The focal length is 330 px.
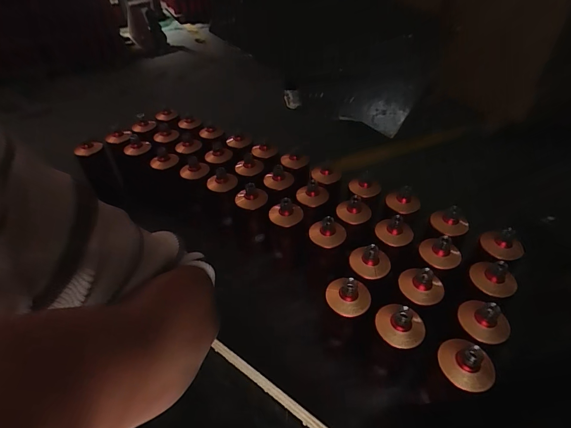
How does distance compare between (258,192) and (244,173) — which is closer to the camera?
(258,192)

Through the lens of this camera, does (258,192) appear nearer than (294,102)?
Yes

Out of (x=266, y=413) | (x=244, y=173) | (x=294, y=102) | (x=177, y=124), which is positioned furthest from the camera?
(x=294, y=102)

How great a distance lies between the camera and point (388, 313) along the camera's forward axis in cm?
55.5

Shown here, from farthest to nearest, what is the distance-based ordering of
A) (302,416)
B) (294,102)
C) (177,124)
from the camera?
(294,102) > (177,124) > (302,416)

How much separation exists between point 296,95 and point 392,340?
2.029 meters

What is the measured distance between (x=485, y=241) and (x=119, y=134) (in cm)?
111.5

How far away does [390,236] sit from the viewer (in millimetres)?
703

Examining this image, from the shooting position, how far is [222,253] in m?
0.882

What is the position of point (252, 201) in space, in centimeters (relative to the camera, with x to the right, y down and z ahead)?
(-8.0, -2.9, 79.3)

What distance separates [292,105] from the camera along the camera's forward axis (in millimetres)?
2460

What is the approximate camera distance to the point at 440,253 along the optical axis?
656 mm

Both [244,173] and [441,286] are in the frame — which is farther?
[244,173]

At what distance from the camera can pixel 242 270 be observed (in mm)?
857

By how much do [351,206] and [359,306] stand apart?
0.255 metres

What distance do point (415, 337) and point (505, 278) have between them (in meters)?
0.221

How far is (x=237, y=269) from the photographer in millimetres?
863

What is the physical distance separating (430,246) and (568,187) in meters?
1.386

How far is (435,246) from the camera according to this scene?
2.164 feet

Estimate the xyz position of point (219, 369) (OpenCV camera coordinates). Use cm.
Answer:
(-10.1, 23.8, 50.3)

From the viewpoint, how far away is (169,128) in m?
1.111

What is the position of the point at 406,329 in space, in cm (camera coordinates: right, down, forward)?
(19.5, 18.7, 53.2)

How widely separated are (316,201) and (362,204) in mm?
116
